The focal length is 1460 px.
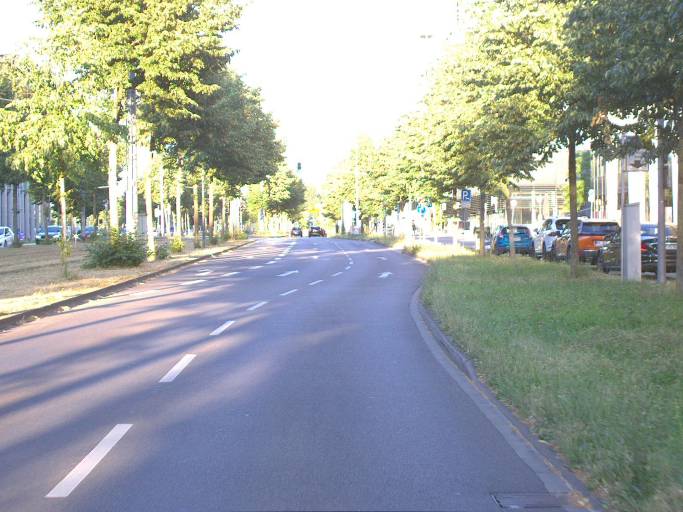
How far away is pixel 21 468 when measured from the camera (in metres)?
9.38

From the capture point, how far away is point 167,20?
134 feet

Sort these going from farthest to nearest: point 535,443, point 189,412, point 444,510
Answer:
point 189,412, point 535,443, point 444,510

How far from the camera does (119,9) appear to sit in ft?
135

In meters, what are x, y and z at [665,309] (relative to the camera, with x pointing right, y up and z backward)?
(4.77, -0.78, -21.58)

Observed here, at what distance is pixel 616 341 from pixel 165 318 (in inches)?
355

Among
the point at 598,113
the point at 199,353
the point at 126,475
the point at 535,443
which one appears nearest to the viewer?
the point at 126,475

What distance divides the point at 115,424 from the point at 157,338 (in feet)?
27.2

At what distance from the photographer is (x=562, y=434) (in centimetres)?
1044

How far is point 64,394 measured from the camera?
520 inches

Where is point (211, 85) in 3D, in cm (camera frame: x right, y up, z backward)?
(-374, 488, -4209)

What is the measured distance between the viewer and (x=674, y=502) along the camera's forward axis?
7.63 m

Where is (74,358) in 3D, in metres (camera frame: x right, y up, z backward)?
(-3.01, -1.15, -16.54)

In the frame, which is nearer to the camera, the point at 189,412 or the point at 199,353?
the point at 189,412

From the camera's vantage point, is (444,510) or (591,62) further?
(591,62)

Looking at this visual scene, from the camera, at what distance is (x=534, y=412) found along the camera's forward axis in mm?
11640

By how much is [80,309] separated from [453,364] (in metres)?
10.8

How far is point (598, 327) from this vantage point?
18570mm

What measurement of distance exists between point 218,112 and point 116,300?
23830 mm

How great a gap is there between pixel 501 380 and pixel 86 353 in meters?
5.49

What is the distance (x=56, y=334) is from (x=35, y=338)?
912 millimetres

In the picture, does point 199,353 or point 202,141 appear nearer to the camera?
point 199,353

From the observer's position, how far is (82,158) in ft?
108
